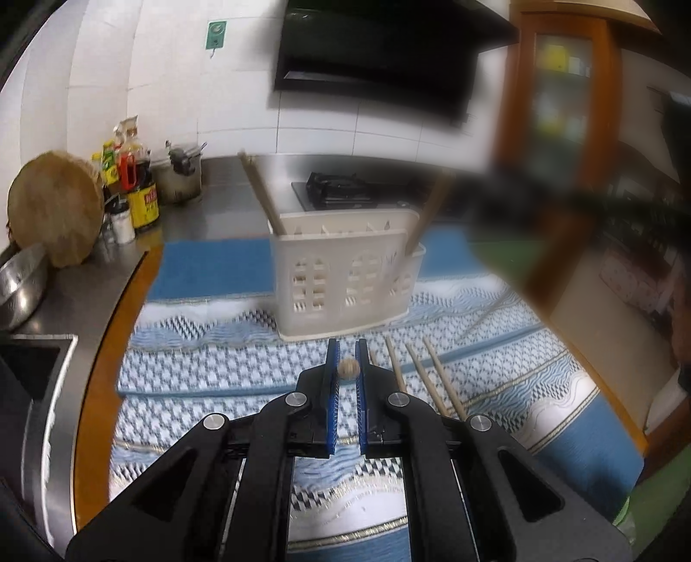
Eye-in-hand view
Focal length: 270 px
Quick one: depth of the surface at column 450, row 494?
I'd say 1.6 inches.
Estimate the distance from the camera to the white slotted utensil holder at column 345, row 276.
11.7 inches or so.
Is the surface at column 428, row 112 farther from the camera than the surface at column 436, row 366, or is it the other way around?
The surface at column 428, row 112, I'd say.
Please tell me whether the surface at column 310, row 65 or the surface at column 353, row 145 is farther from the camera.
The surface at column 353, row 145 is further away.
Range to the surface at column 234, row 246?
About 18.9 inches from the camera.
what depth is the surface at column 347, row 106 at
Roughly 37.0 inches from the viewpoint.
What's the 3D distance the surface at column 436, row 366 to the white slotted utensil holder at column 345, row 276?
About 6.4 inches, straight-line.
